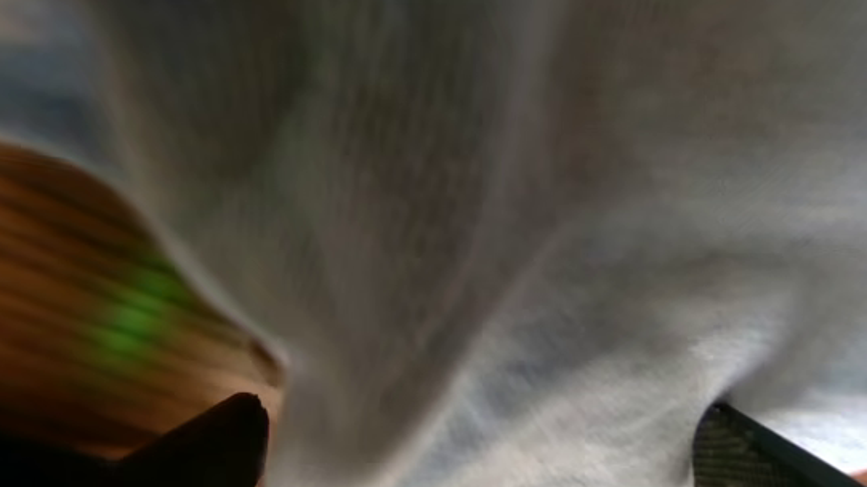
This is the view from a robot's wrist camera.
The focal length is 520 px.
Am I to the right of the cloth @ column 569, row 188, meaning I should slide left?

No.

